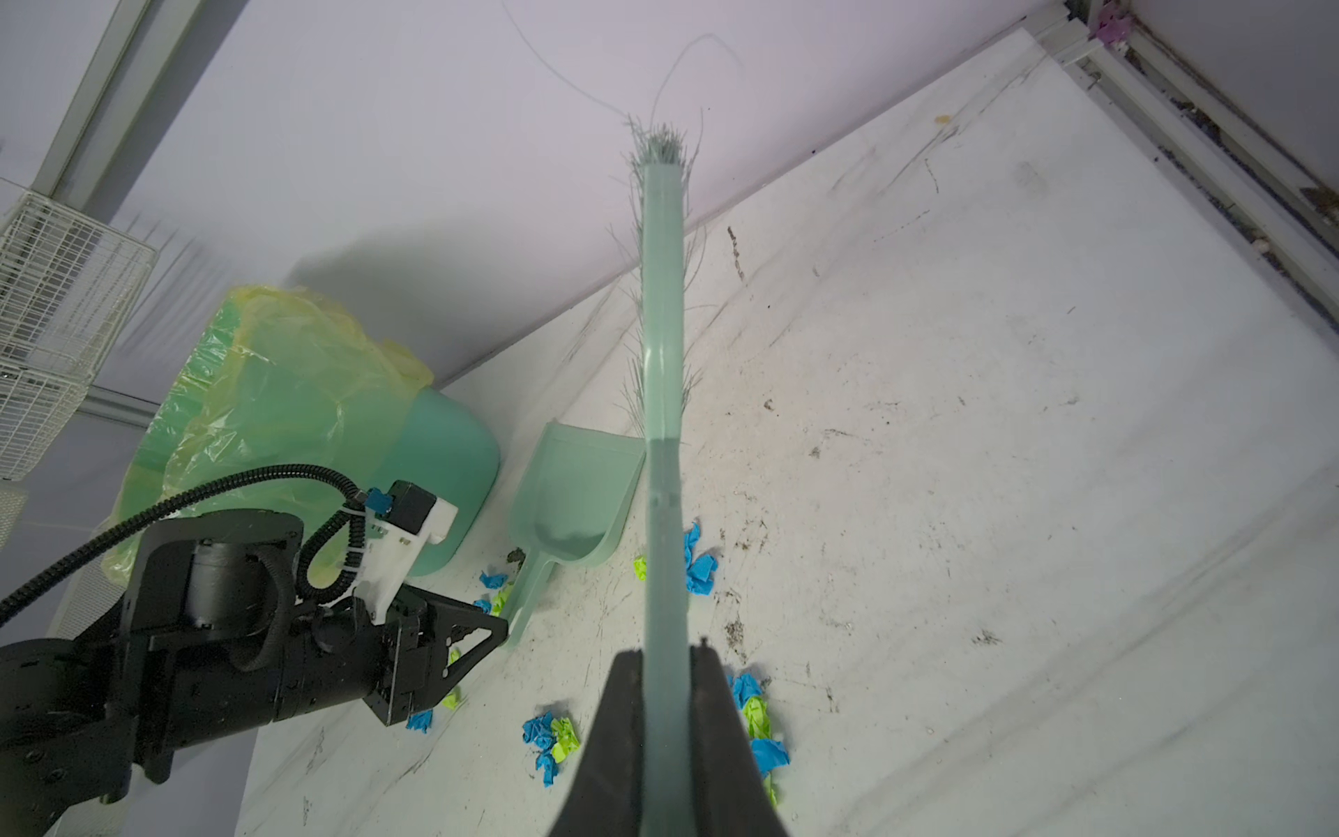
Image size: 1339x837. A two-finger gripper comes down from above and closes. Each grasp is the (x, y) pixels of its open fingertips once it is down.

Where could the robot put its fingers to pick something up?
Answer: [[530, 711], [570, 779]]

